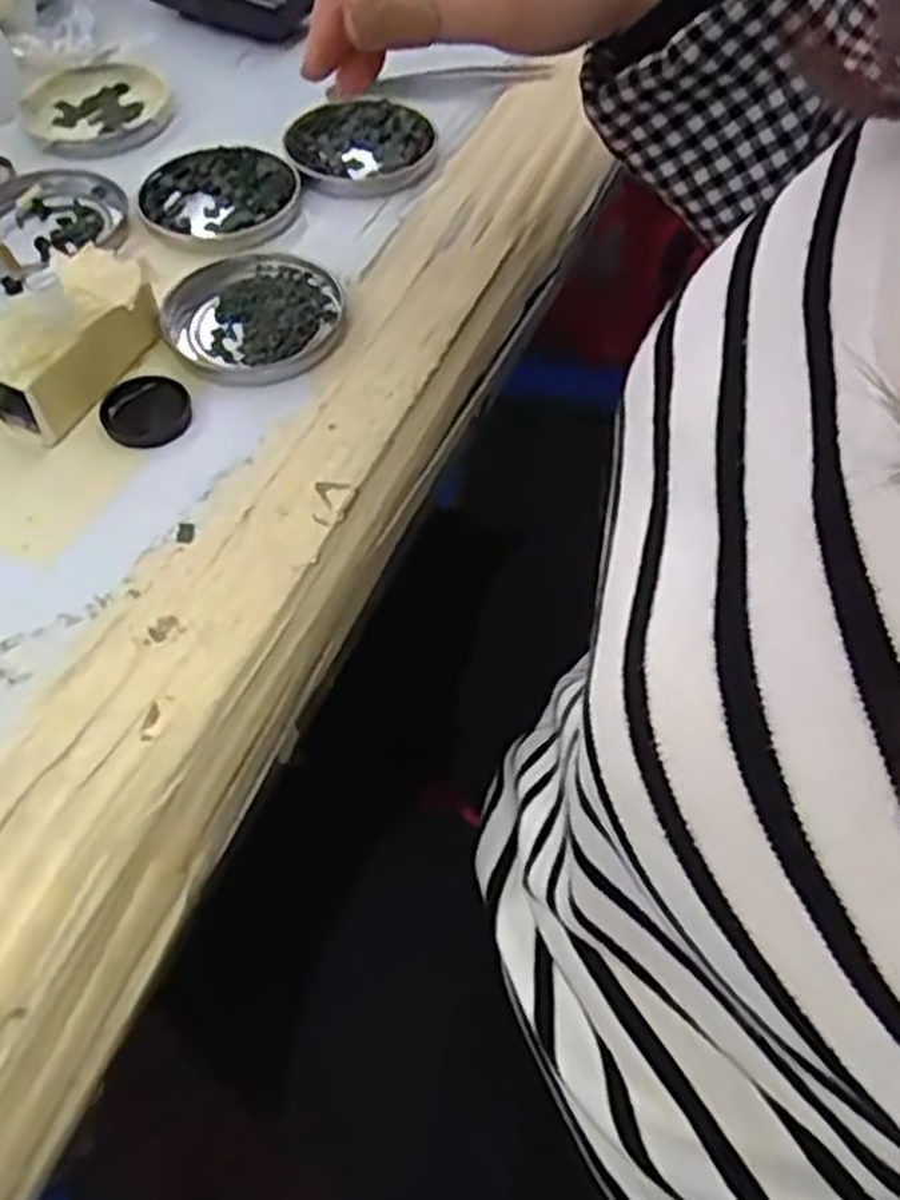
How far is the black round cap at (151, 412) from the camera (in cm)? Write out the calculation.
Edge pixels: (99, 412), (192, 412)
True span ≈ 3.8 cm
Span in the image = 192 - 99 = 93 px
Focal length ≈ 960 px
Depth = focal length · true span / span in the image = 960 · 3.8 / 93 = 39.2 cm
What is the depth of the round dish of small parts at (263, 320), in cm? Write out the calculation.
Edge pixels: (159, 319), (345, 319)
True span ≈ 8.3 cm
Span in the image = 345 - 159 = 186 px
Depth = focal length · true span / span in the image = 960 · 8.3 / 186 = 42.8 cm
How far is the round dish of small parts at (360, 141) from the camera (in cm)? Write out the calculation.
Edge pixels: (284, 153), (437, 133)
True span ≈ 8.0 cm
Span in the image = √((437 - 284)² + (153 - 133)²) = 154 px
Depth = focal length · true span / span in the image = 960 · 8.0 / 154 = 49.9 cm
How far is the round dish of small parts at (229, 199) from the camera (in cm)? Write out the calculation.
Edge pixels: (137, 199), (299, 199)
True span ≈ 8.1 cm
Span in the image = 299 - 137 = 162 px
Depth = focal length · true span / span in the image = 960 · 8.1 / 162 = 48.0 cm
